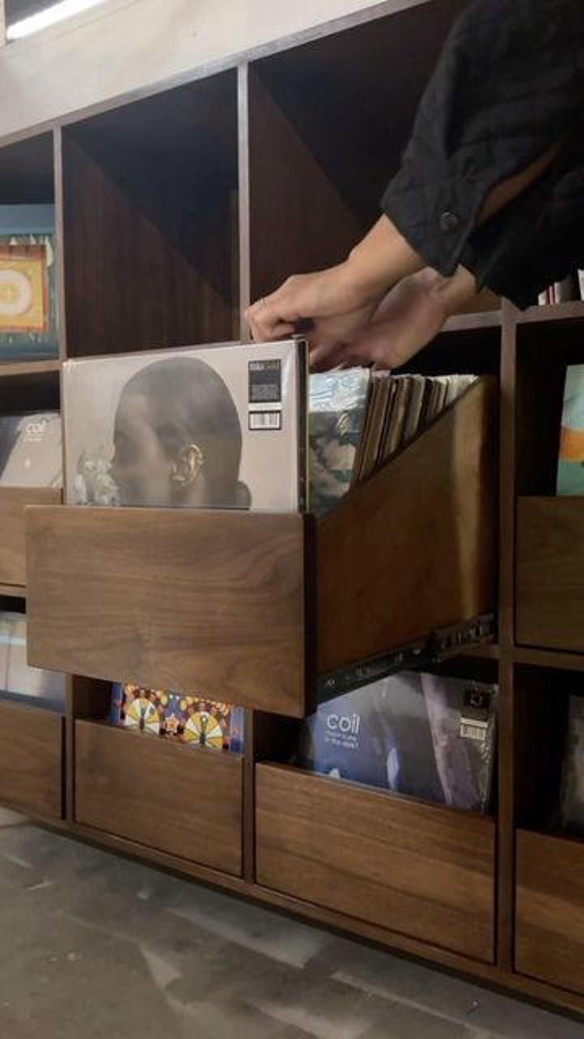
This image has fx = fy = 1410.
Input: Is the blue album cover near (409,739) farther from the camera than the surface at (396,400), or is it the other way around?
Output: blue album cover near (409,739)
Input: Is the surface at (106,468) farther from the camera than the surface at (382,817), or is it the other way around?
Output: surface at (382,817)
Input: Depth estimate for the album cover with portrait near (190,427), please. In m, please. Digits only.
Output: 1.70
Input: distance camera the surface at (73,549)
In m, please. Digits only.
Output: 1.77
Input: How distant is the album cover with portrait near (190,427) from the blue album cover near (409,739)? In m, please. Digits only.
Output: 0.70
